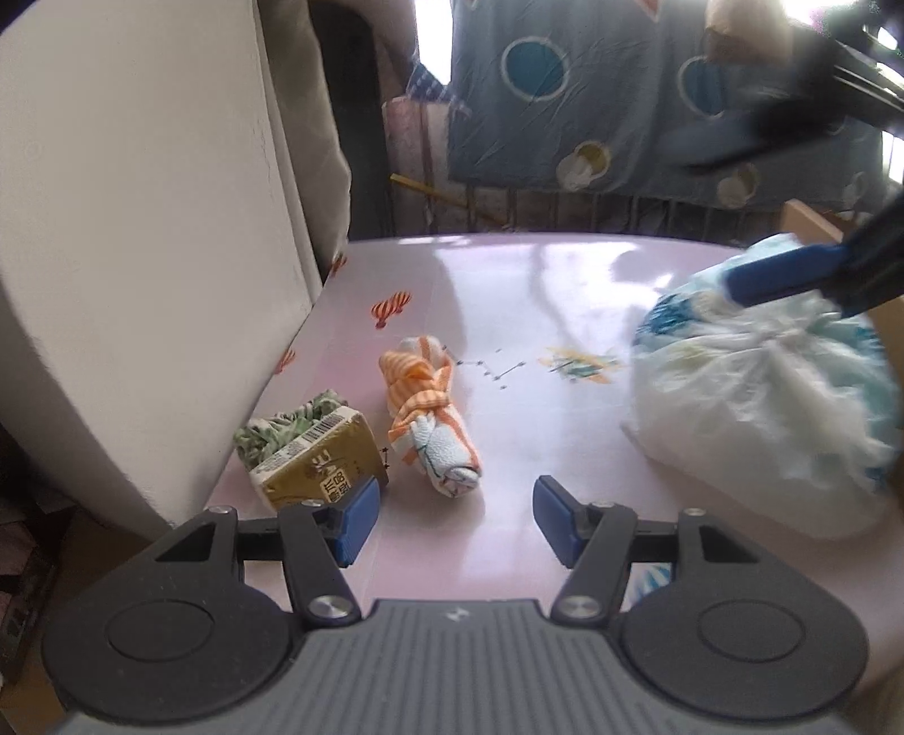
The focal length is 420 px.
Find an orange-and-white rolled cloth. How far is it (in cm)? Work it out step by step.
Position in the image: (431, 422)
Endpoints: (389, 430), (458, 410)
Apparent span = √((458 − 389)² + (430 − 410)²) = 72 px
Physical span ≈ 4.6 cm
Distance = focal length × physical span / apparent span = 420 × 4.6 / 72 = 26.8 cm
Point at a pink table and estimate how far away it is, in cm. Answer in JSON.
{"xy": [508, 316], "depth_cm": 40.0}
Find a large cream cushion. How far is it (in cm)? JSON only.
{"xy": [141, 254], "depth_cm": 20.5}
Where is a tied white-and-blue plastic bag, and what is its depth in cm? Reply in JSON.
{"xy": [774, 396], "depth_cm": 19.6}
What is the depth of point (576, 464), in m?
0.264
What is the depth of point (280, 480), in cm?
20.6
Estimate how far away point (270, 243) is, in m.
0.360
